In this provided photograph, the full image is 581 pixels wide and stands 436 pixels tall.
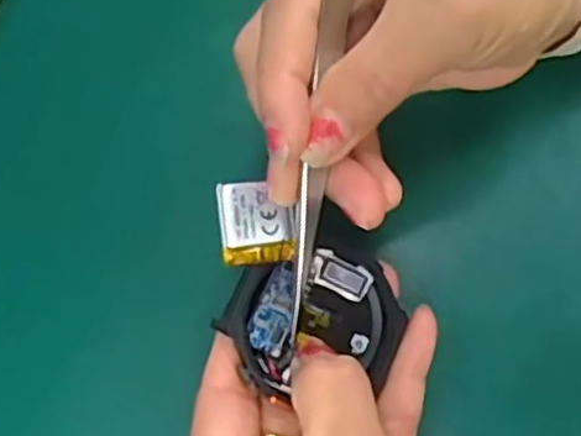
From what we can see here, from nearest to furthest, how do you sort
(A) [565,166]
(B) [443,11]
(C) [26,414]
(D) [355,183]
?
(B) [443,11]
(D) [355,183]
(A) [565,166]
(C) [26,414]

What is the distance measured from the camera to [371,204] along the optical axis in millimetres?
203

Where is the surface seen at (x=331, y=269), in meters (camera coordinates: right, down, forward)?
(0.013, 0.015, 0.222)

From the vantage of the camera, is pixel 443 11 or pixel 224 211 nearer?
pixel 443 11

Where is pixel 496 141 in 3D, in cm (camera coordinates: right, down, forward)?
(7.7, -2.8, 26.9)

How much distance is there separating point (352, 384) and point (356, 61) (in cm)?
8.4

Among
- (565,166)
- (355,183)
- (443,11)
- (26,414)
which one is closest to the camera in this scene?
(443,11)

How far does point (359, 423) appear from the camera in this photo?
0.185 m

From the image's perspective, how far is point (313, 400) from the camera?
19.2 centimetres

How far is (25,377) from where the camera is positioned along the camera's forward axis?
35.7cm

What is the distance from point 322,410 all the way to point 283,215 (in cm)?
5.5

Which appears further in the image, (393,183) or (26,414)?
(26,414)

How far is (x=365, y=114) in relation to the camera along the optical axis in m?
0.191

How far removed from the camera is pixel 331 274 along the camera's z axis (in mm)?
222

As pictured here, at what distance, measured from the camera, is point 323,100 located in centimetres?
19.1

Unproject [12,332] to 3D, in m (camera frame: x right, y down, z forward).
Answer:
(-0.129, 0.053, 0.361)

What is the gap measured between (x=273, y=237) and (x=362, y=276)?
32 millimetres

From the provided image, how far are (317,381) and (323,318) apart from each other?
3.4cm

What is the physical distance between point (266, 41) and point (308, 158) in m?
0.032

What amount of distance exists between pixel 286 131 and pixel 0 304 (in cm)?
23.3

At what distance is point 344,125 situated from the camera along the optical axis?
19.1 centimetres

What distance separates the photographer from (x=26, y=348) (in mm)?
361
